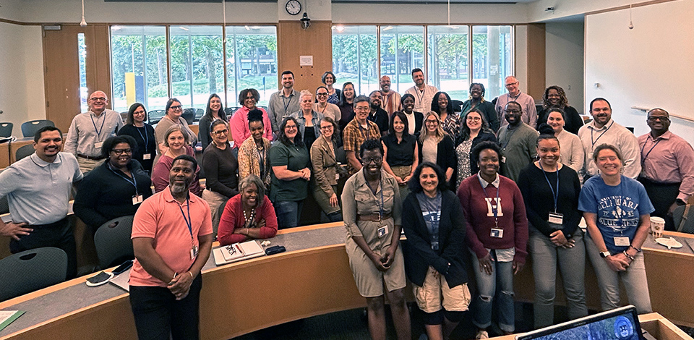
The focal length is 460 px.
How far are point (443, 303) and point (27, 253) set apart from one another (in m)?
2.43

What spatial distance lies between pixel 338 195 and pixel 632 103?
6.42 metres

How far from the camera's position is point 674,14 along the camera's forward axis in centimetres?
715

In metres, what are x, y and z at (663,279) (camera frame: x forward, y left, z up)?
(2.98, -2.04, -0.70)

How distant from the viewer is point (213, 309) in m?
2.83

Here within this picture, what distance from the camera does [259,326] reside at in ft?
9.89

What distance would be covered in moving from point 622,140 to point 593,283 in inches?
54.7

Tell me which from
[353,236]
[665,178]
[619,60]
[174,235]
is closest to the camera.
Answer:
[174,235]

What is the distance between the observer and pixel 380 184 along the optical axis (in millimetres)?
3062

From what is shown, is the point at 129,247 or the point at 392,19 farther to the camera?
the point at 392,19

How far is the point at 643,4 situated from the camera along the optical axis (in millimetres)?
7824

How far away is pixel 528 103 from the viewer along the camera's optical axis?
5.75m

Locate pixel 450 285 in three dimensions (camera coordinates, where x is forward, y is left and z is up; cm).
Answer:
(288, -64, -72)

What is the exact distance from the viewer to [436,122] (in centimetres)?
439

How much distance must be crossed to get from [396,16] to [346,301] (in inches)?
335

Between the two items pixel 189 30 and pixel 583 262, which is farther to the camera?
pixel 189 30

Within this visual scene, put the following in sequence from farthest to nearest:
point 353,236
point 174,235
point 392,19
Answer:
1. point 392,19
2. point 353,236
3. point 174,235

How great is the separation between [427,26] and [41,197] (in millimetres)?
9224

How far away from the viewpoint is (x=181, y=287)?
2336 mm

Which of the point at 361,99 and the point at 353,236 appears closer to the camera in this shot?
the point at 353,236

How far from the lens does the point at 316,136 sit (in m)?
4.84

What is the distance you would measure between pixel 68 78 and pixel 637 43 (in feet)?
35.6

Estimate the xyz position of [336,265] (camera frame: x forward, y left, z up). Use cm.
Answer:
(317, 7, -66)
